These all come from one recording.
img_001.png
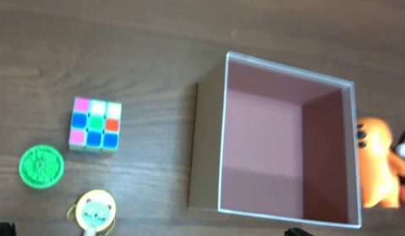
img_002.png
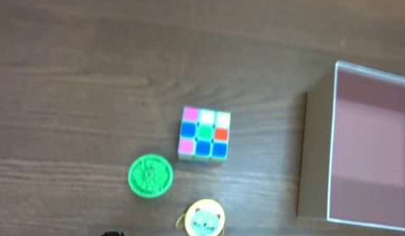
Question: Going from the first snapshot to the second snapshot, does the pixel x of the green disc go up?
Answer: Yes

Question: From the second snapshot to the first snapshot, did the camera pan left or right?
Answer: Right

